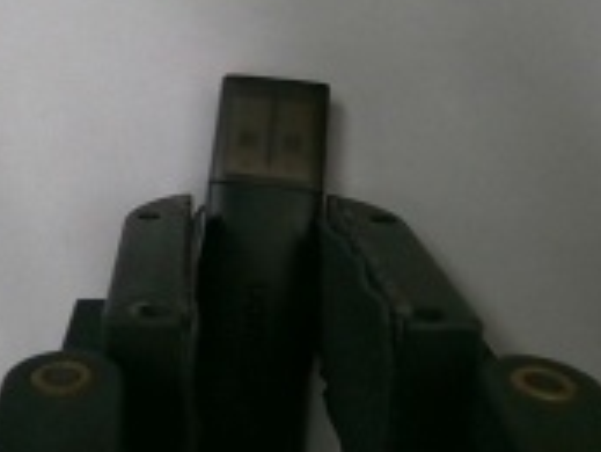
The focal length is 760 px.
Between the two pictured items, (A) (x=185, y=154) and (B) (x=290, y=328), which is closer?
(B) (x=290, y=328)

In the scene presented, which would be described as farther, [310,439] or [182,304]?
[310,439]

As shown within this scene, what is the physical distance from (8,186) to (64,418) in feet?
0.203

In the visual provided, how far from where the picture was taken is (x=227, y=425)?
88 mm

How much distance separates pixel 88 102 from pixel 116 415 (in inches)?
2.61

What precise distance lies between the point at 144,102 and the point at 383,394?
0.210ft

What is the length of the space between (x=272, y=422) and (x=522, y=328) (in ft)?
0.153

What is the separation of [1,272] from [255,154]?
0.048 m

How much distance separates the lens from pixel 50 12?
116 millimetres

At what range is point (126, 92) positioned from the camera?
116 millimetres

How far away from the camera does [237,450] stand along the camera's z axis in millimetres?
88

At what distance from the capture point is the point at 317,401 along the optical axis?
9.3 centimetres

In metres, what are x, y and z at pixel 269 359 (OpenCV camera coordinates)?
(-0.004, 0.016, 0.089)

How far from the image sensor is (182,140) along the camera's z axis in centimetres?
11.6

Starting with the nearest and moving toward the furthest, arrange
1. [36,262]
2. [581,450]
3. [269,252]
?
[581,450] < [269,252] < [36,262]

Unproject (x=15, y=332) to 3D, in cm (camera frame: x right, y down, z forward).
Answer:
(-4.3, 1.6, 11.0)

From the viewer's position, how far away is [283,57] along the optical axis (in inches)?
4.68

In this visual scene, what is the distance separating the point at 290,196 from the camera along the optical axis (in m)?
0.090

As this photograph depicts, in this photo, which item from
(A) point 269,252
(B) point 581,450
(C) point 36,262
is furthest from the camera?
(C) point 36,262

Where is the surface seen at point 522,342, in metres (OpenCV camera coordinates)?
(0.032, 0.017, 0.118)

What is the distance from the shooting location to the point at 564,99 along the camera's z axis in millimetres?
123

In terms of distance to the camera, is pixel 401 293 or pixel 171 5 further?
pixel 171 5
